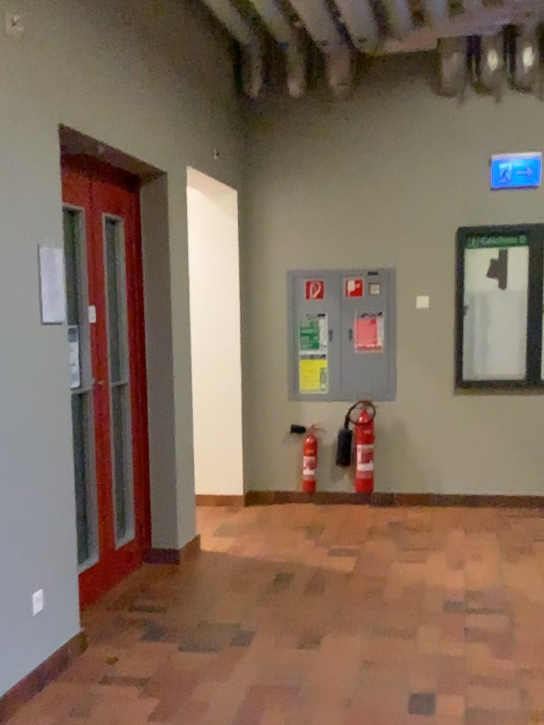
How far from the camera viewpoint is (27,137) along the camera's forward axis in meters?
3.78

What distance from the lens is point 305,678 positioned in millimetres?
3839

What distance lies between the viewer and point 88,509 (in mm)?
4544

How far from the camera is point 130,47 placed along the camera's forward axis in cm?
492

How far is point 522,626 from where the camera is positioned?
442 cm

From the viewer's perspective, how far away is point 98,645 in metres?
4.26

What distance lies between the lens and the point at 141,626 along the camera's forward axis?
4.54 metres
